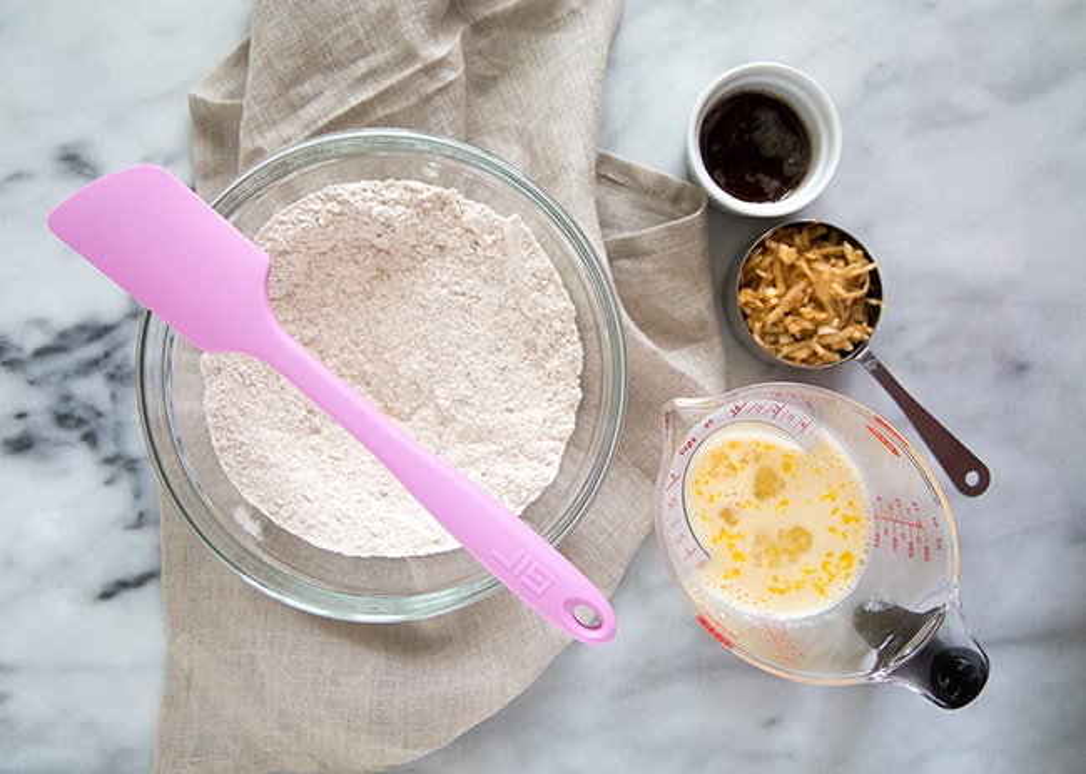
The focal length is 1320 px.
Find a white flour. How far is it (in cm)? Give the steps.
Location: (408, 355)
Edge pixels: (268, 515), (522, 224)
Size in the image = sqrt((522 - 268)^2 + (515 - 224)^2) = 386 px
Actual size: about 17.7 cm
Depth = focal length * actual size / size in the image = 1320 * 17.7 / 386 = 60.5 cm
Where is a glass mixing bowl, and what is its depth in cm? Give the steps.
Location: (278, 544)
Edge pixels: (248, 580), (525, 179)
Size in the image = sqrt((525 - 248)^2 + (580 - 179)^2) = 487 px
Actual size: about 22.4 cm
Depth = focal length * actual size / size in the image = 1320 * 22.4 / 487 = 60.7 cm
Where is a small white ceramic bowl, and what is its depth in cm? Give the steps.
Location: (792, 99)
Edge pixels: (740, 214), (796, 69)
Size in the image = sqrt((796 - 740)^2 + (214 - 69)^2) = 155 px
Actual size: about 7.4 cm
Depth = focal length * actual size / size in the image = 1320 * 7.4 / 155 = 63.0 cm
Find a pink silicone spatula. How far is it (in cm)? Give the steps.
Location: (244, 321)
Edge pixels: (89, 186), (610, 637)
Size in the image = sqrt((610 - 89)^2 + (637 - 186)^2) = 689 px
Actual size: about 28.8 cm
Depth = focal length * actual size / size in the image = 1320 * 28.8 / 689 = 55.2 cm
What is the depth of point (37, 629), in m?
0.638
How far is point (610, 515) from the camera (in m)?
0.633
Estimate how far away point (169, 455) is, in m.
0.601
